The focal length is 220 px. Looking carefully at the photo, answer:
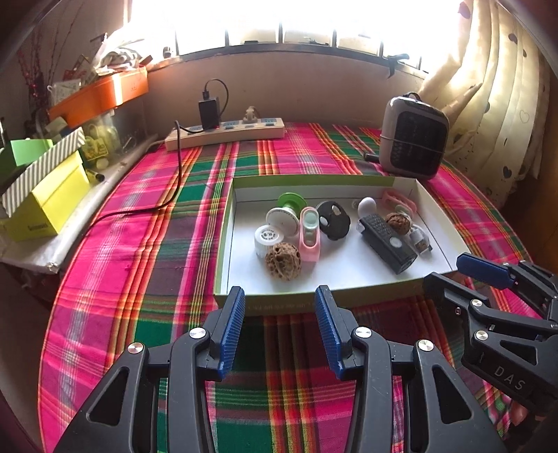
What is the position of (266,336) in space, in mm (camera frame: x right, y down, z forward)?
(-9, 73, 146)

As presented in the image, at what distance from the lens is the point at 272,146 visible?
0.368m

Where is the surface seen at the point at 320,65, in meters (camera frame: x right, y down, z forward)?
(0.104, -0.434, 0.408)

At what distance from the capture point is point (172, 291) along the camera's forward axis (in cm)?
16.9

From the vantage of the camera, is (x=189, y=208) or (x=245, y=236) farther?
(x=189, y=208)

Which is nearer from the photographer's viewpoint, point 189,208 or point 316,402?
point 316,402

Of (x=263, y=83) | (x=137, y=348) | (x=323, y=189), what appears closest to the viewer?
(x=137, y=348)

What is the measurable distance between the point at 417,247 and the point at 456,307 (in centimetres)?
12.2

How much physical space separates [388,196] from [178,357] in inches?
10.14

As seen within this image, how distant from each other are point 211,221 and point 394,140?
0.284m

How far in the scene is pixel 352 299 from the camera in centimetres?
14.3

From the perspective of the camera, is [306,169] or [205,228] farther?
[306,169]

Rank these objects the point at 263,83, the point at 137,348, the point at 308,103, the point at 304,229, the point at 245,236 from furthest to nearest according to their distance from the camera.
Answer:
1. the point at 308,103
2. the point at 263,83
3. the point at 245,236
4. the point at 304,229
5. the point at 137,348

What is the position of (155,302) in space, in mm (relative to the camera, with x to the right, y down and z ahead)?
(-109, 57, 161)

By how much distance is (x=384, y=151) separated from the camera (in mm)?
290

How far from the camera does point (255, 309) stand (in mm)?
143

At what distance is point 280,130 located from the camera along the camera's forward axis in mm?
387

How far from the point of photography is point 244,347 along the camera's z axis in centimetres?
14.0

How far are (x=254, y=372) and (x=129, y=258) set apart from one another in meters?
0.173

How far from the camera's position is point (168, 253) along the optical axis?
198mm

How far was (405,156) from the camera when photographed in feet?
0.911

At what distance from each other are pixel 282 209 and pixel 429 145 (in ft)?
0.881

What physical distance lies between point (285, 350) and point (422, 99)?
0.637m
